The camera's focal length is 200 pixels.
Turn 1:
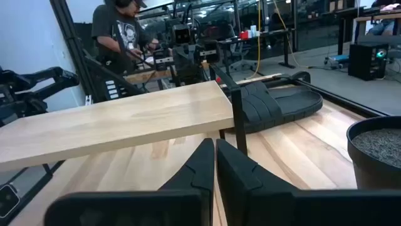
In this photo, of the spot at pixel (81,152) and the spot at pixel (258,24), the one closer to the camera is the spot at pixel (81,152).
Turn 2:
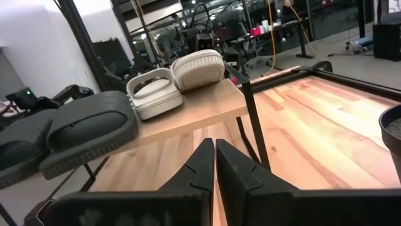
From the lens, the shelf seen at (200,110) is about 30.5 centimeters away.
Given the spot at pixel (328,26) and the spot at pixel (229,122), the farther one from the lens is the spot at pixel (328,26).
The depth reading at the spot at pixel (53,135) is 26.0 centimeters.
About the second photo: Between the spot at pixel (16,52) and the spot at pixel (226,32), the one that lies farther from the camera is the spot at pixel (226,32).
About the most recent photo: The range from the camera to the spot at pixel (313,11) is 446.9 centimeters.
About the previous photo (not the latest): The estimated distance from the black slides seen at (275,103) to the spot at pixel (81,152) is 41.2 centimeters.
